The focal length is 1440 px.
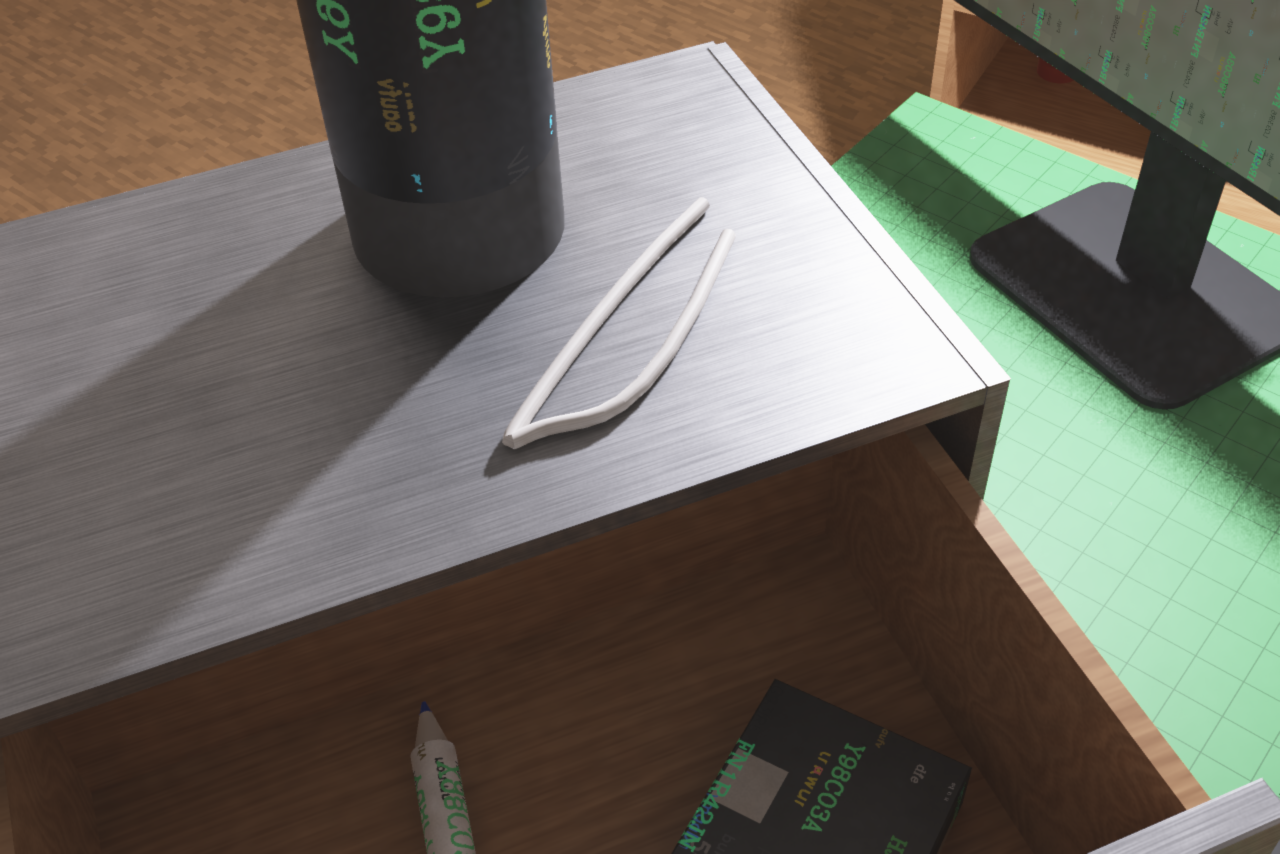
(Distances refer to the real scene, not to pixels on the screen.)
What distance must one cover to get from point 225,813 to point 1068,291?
0.801m

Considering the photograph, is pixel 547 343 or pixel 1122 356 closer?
pixel 547 343

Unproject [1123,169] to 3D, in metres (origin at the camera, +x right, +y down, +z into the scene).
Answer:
(0.547, -0.291, 1.626)

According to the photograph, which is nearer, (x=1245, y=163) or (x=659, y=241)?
(x=659, y=241)

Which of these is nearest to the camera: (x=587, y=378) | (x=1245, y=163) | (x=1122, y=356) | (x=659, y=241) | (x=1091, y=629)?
(x=587, y=378)

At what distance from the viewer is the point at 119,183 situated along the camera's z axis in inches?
90.43

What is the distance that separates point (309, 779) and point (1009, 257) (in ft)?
2.580

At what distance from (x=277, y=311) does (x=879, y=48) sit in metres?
2.172

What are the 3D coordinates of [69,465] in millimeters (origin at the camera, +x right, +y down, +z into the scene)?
(-175, 12, 440)

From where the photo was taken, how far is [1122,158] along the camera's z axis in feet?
5.380

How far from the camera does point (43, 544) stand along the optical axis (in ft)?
1.373

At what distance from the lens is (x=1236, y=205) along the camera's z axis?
157.6cm

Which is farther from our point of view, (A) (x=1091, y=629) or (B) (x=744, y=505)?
(A) (x=1091, y=629)

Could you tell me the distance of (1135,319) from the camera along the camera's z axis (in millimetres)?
1083

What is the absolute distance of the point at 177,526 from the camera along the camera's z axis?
422 millimetres

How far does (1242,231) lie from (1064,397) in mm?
256

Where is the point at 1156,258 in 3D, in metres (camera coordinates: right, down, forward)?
(0.392, -0.128, 1.089)

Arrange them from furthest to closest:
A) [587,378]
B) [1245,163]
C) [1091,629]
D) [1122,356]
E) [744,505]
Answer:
[1122,356] > [1245,163] > [1091,629] > [744,505] > [587,378]

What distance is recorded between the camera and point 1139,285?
1.109m

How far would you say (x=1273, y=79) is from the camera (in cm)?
91.7

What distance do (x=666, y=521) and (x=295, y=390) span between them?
0.154 m

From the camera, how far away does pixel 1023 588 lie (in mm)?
440

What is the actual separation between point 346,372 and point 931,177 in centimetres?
85.8
